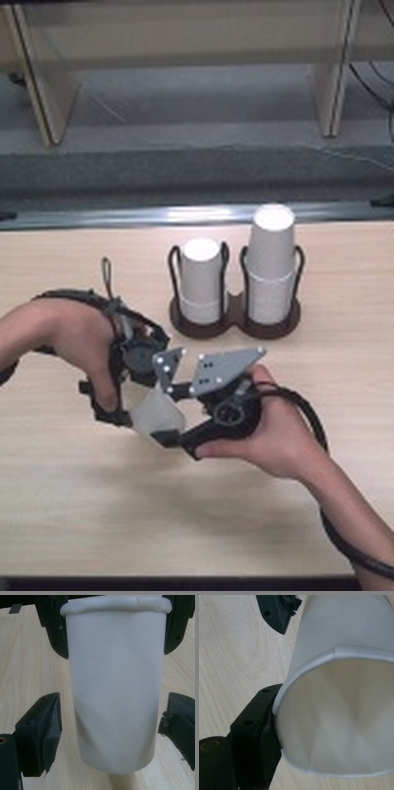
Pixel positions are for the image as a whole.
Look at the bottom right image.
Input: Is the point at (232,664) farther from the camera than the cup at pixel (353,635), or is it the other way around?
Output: the point at (232,664)
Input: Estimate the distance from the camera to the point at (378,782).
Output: approximately 21.7 cm
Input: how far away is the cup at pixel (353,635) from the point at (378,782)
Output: approximately 20.0 cm
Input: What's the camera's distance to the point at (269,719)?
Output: approximately 7.3 cm
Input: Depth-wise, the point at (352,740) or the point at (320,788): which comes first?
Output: the point at (352,740)
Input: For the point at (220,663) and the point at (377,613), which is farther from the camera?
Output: the point at (220,663)
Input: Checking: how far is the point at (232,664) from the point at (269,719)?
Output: approximately 14.6 cm
